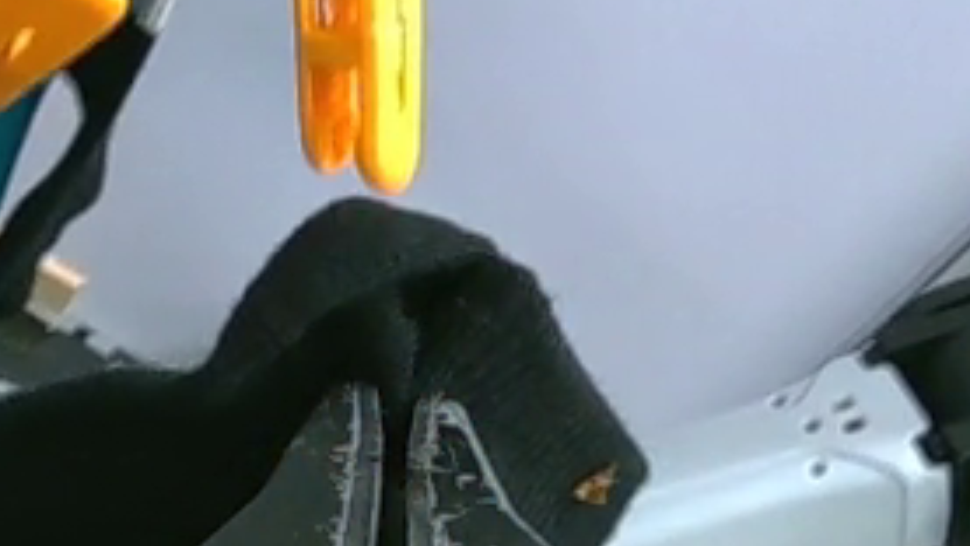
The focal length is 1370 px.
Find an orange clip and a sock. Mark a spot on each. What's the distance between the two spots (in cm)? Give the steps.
Orange clip: pixel (351, 61), depth: about 23.9 cm
Sock: pixel (344, 341), depth: about 13.8 cm
Gap across the image: about 4.3 cm
Depth gap = 23.9 - 13.8 = 10.1 cm
Total distance = sqrt(gap across the image^2 + depth gap^2) = sqrt(4.3^2 + 10.1^2) = 11.0 cm
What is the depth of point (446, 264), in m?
0.14
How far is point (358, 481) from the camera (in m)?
0.11
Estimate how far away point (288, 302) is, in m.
0.14
